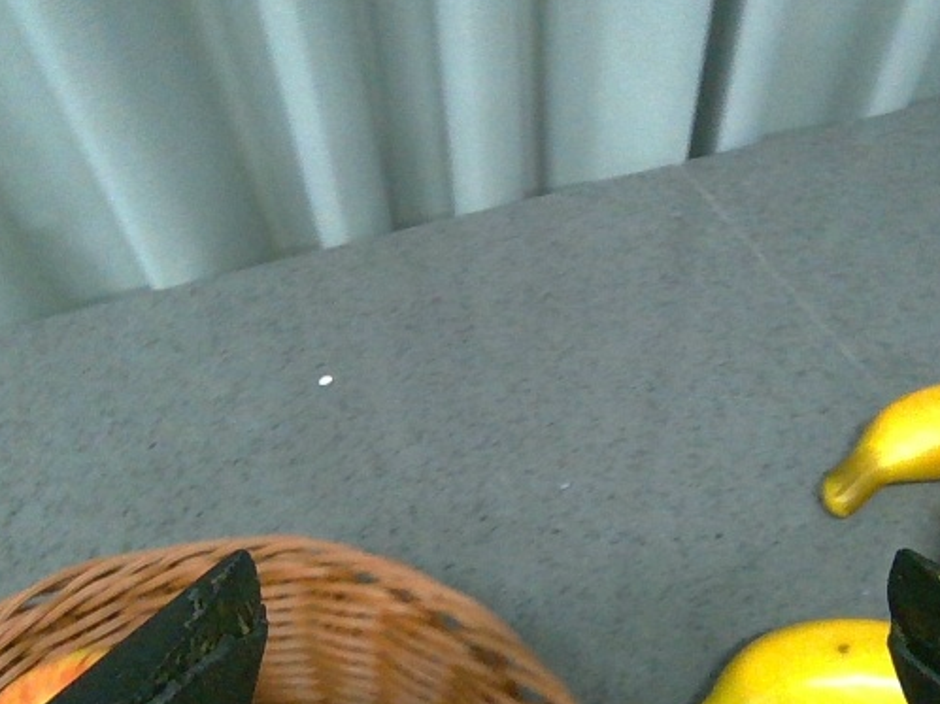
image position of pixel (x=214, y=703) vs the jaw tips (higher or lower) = Lower.
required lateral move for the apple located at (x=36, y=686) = Left.
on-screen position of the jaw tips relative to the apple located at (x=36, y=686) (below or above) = Above.
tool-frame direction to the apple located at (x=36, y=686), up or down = Down.
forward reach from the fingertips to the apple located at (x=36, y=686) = 0.05 m.
